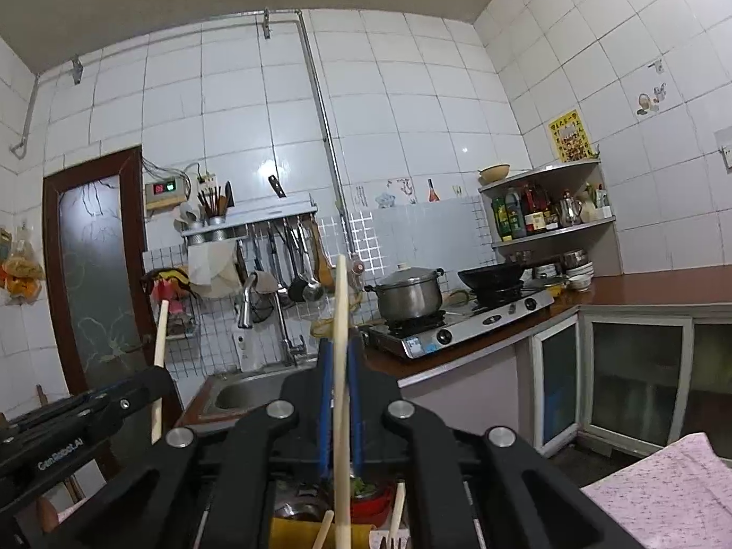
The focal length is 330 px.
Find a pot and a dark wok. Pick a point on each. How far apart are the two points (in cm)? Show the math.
Pot: at (409, 294), depth ≈ 111.7 cm
Dark wok: at (494, 277), depth ≈ 122.3 cm
Offset in the image plane ≈ 39.2 cm
Depth offset = 122.3 - 111.7 = 10.6 cm
Total distance = √(offset in the image plane² + depth offset²) = √(39.2² + 10.6²) = 40.6 cm
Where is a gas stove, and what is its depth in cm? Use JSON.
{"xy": [462, 323], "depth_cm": 102.9}
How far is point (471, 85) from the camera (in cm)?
177.7
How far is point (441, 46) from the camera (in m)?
1.768
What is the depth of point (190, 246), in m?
1.194
